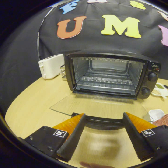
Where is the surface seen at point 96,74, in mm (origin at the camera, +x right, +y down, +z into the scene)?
(73, -63, 439)

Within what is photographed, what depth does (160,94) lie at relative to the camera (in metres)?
0.23

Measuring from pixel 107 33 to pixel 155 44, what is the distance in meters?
0.46

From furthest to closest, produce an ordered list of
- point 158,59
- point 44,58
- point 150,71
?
point 44,58 > point 158,59 > point 150,71

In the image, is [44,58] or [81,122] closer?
[81,122]

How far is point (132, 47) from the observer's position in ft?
1.51

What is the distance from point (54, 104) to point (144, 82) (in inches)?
14.86

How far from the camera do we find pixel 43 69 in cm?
49.9

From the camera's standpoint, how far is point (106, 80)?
38.1 cm

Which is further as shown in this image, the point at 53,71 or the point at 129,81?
the point at 53,71

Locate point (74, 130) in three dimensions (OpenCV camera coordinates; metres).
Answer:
(-0.019, 0.073, 0.086)

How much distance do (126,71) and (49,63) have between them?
52.7 centimetres

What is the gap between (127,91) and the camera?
275mm

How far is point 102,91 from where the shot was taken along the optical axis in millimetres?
309

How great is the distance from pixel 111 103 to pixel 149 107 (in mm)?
172

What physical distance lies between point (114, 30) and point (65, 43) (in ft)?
1.59

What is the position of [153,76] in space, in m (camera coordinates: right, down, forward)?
(0.219, -0.030, 0.166)

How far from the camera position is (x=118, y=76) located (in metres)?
0.41

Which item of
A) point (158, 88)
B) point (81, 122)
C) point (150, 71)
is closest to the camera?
point (81, 122)

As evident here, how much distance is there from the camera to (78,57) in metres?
0.25

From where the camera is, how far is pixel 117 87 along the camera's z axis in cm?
32.0

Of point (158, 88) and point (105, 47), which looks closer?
point (158, 88)

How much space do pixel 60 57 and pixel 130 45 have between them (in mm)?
597
